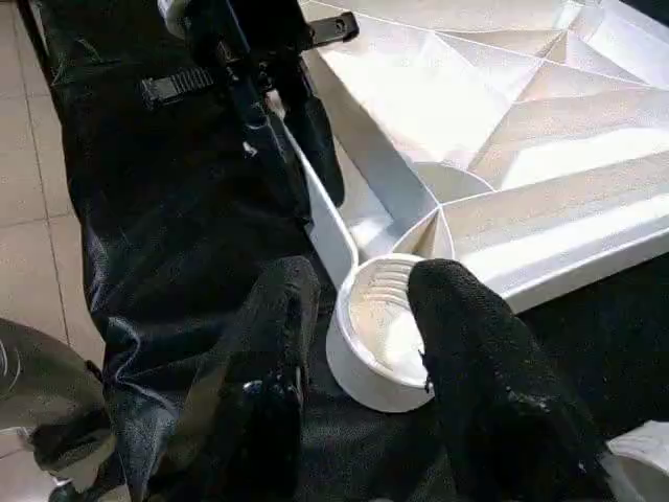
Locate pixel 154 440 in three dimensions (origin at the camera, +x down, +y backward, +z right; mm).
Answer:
(58, -127, -56)

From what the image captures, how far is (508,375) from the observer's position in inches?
2.61

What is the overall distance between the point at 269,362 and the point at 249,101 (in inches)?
5.53

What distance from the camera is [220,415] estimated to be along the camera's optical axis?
2.40 inches

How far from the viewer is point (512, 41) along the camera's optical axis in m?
0.346

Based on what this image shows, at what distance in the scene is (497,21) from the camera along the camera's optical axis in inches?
13.74

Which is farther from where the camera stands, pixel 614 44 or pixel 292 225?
pixel 614 44

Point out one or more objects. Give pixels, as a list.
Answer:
- corner socket [387,313]

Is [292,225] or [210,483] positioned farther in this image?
[292,225]

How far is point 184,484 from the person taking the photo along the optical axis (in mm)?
54

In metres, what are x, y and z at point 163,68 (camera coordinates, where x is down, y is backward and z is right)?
(-0.117, -0.258, -0.108)

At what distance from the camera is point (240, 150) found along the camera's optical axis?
0.725ft

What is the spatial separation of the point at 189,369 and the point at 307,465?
5.1cm

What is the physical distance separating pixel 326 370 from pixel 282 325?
3.21 inches

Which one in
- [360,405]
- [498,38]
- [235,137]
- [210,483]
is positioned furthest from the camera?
[498,38]

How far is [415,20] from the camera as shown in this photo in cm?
32.8

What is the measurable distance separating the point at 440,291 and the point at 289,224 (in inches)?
4.54

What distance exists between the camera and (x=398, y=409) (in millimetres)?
142
